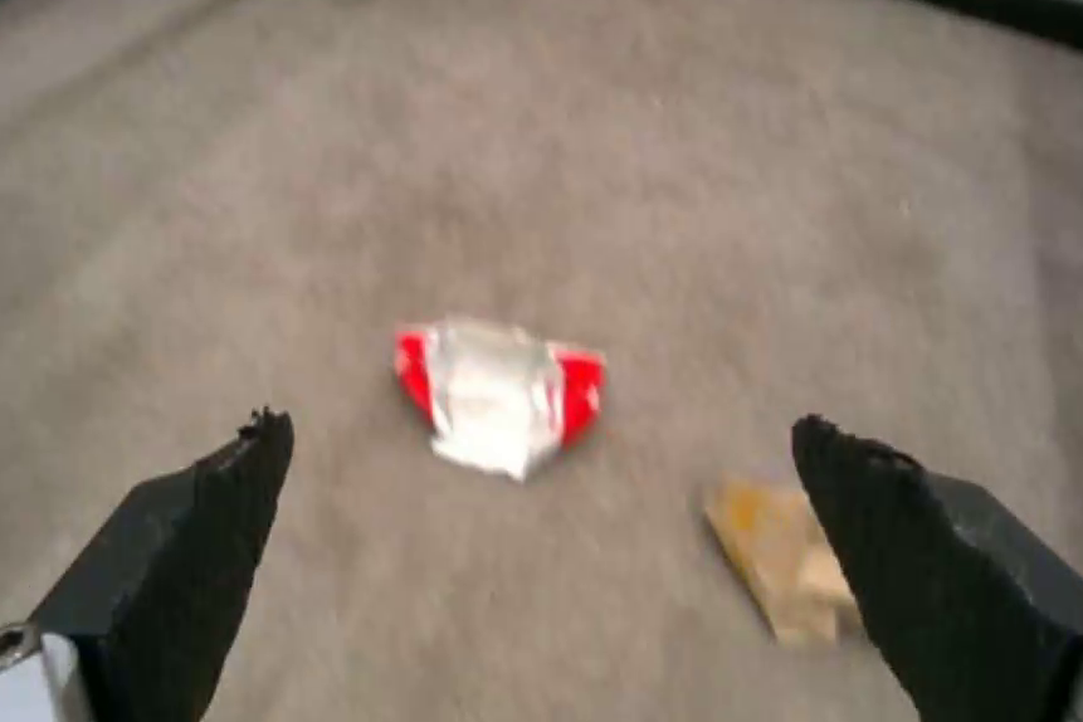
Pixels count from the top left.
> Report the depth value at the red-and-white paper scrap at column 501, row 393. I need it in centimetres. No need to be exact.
43 cm
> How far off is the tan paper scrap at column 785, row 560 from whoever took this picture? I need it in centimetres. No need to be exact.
38 cm
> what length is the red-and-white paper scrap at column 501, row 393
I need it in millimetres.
143 mm
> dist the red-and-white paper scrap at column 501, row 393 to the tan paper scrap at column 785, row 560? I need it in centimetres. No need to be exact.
20 cm
